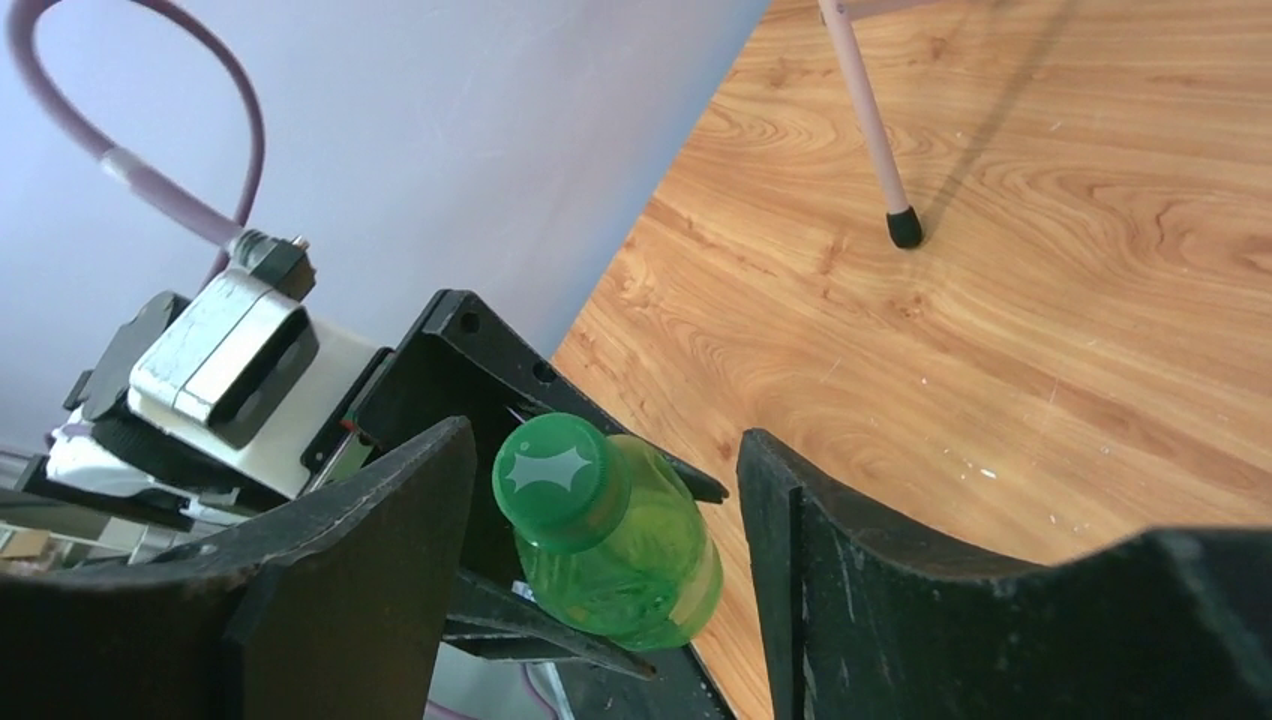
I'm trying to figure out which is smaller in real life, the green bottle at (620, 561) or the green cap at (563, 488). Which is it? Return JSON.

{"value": "green cap"}

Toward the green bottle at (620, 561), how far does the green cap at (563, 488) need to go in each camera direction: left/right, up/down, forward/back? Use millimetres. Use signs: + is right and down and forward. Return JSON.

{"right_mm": 13, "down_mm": 23, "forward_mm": 19}

